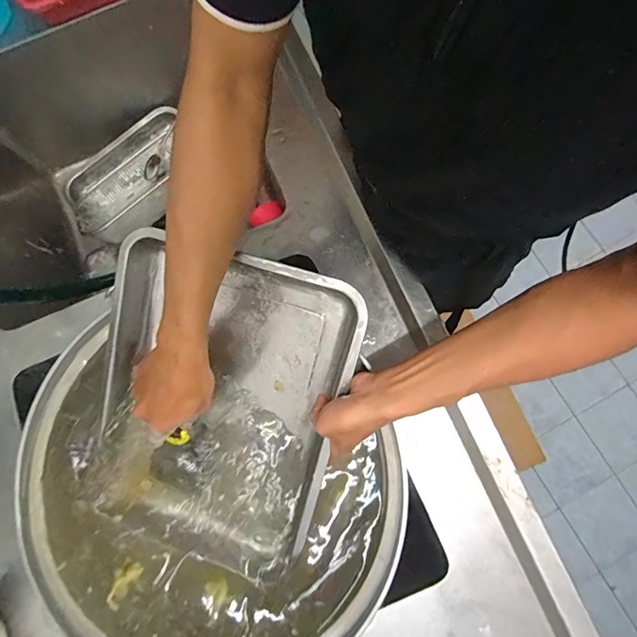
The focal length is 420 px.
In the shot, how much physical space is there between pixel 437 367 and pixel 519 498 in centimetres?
23.6

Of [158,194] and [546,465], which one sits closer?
[158,194]

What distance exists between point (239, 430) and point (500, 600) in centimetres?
36.6

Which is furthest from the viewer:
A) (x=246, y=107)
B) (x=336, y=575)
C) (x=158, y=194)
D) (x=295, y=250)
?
(x=158, y=194)

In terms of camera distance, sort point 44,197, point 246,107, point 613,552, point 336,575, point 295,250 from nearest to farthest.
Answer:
point 246,107, point 336,575, point 295,250, point 44,197, point 613,552

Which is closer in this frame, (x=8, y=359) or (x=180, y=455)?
(x=180, y=455)

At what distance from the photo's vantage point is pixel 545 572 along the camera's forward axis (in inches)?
18.86

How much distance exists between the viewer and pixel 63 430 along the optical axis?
54.8 centimetres

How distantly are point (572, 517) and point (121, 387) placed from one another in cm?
139.9

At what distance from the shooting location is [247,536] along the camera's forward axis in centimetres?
50.3

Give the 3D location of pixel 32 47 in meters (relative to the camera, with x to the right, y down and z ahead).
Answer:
(-0.487, -0.460, 0.710)

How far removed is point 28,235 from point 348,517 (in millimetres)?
932

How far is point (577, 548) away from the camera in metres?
1.280

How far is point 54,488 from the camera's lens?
533 mm

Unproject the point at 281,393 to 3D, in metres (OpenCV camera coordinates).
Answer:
(-0.046, 0.092, 0.516)

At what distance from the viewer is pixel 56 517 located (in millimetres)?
529

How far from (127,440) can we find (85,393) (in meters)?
0.092

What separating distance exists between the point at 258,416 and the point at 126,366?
175 mm

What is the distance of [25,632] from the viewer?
0.526 metres

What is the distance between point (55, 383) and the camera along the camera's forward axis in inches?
21.14

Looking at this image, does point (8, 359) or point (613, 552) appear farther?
point (613, 552)

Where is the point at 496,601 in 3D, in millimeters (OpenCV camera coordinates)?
(208, 331, 491)

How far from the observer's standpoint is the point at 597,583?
1259 mm
